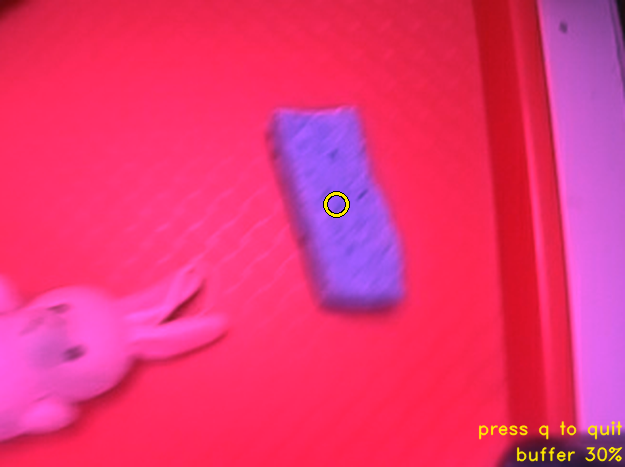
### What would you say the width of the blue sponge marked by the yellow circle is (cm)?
2.9 cm

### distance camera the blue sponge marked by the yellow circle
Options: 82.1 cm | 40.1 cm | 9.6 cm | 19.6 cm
19.6 cm

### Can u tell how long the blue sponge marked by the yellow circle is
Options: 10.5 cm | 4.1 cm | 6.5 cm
6.5 cm

